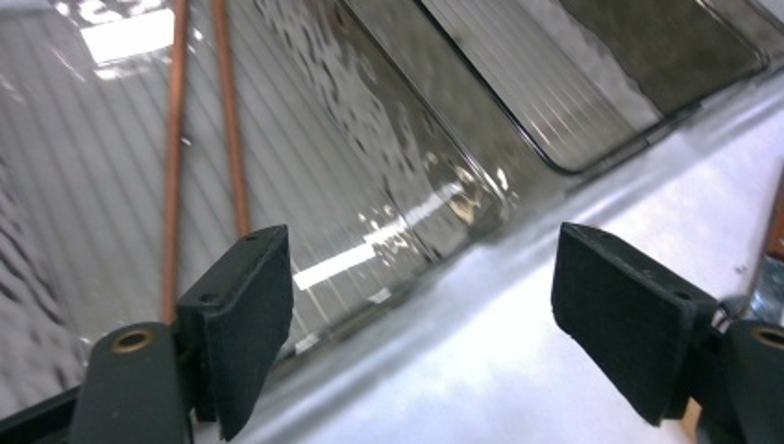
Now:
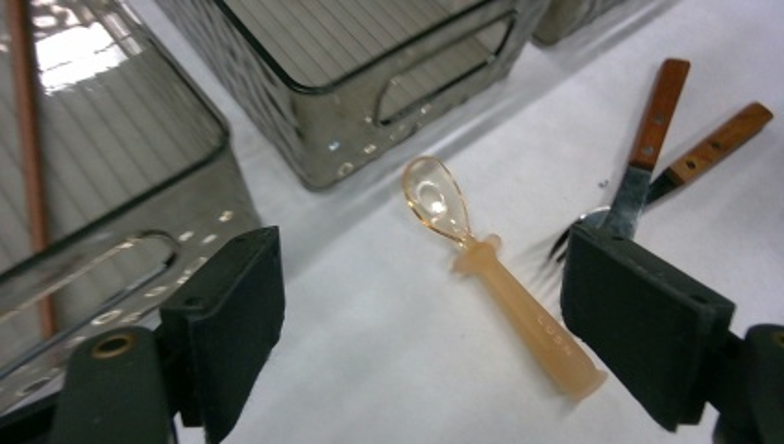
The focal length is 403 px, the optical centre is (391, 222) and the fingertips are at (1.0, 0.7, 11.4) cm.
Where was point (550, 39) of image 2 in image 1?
[687, 122]
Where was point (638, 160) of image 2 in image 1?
[778, 251]
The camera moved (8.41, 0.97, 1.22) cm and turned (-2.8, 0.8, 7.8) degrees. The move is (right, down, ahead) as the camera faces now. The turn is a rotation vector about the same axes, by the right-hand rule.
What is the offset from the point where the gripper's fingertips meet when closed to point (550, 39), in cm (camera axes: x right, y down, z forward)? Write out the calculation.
Match in image 1: (687, 122)
Lens distortion: small
With the camera's turn undone = (687, 122) rotated by (2.8, -0.8, -7.8) degrees = (665, 63)
Parallax in x = 665 - 550 = 115 px
Pixels from centre = 665 - 391 = 274 px
Depth = (focal length × move right - pixels from centre × move ahead) / parallax = (403 × 8.41 - 274 × 1.22) / 115 = (3389.23 - 334.28) / 115 = 3054.95 / 115 = 26.6 cm
Right of the camera = (x - centre x) × depth / focal length = (550 - 391) × 26.6 / 403 = 10.5 cm
Down from the camera = (y - centre y) × depth / focal length = (39 - 222) × 26.6 / 403 = -12.1 cm
Offset = (right, down, depth) - fingertips = (10.5, -12.1, 26.6) - (1.0, 0.7, 11.4) = (9.5, -12.8, 15.2) cm
Would closing now pinch that exact spot? no
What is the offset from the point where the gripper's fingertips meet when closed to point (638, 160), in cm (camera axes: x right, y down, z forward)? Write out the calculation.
Match in image 1: (778, 251)
Lens distortion: small
With the camera's turn undone = (778, 251) rotated by (2.8, -0.8, -7.8) degrees = (767, 179)
Parallax in x = 767 - 638 = 129 px
Pixels from centre = 767 - 391 = 376 px
Depth = (focal length × move right - pixels from centre × move ahead) / parallax = (403 × 8.41 - 376 × 1.22) / 129 = (3389.23 - 458.72) / 129 = 2930.51 / 129 = 22.7 cm
Right of the camera ≈ 14.1 cm
Down from the camera ≈ -3.6 cm
Offset = (right, down, depth) - fingertips = (14.1, -3.6, 22.7) - (1.0, 0.7, 11.4) = (13.1, -4.3, 11.3) cm
Would closing now pinch that exact spot? no
